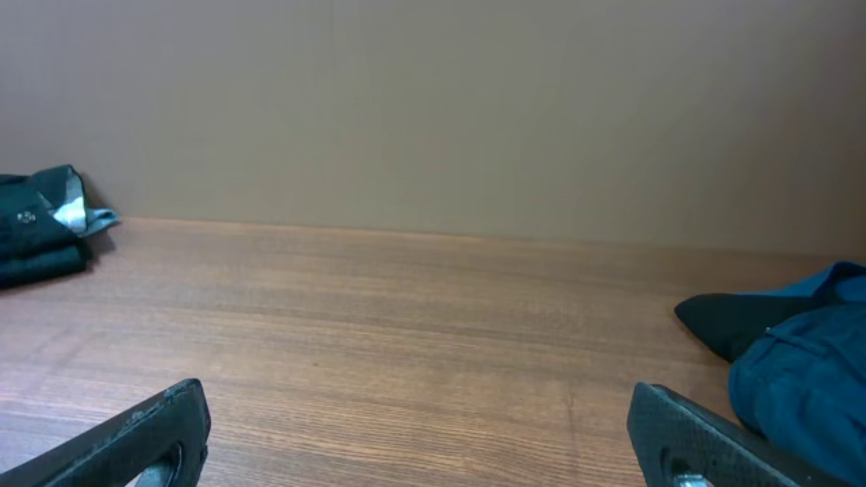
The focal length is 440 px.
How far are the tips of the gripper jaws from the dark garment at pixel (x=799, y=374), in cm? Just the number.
32.5
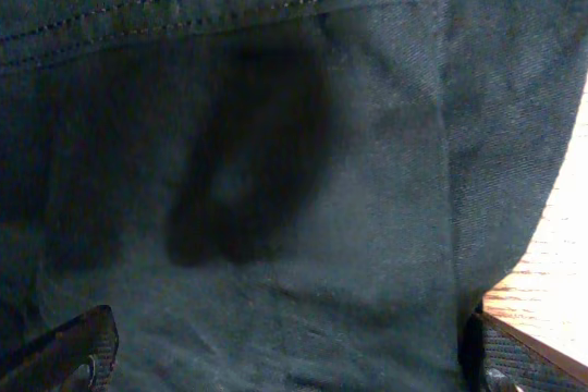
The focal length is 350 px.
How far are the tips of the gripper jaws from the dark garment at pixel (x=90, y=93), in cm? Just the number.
9.5
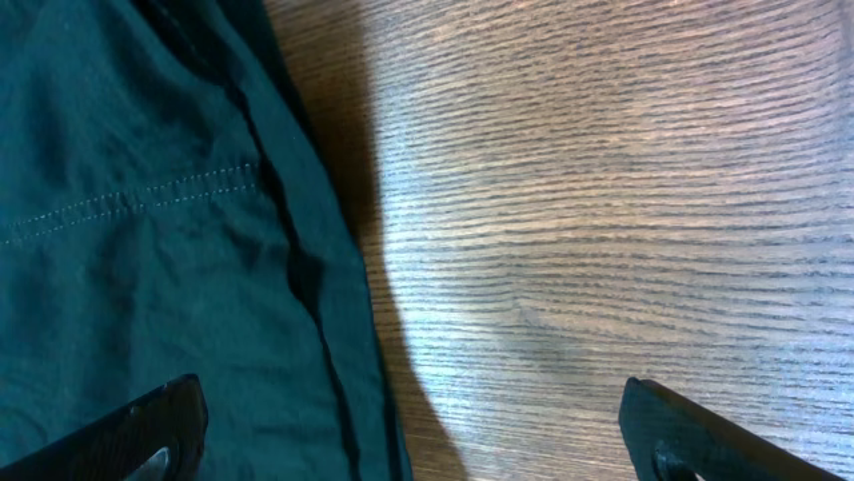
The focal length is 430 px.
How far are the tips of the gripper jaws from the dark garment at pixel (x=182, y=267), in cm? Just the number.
13.1
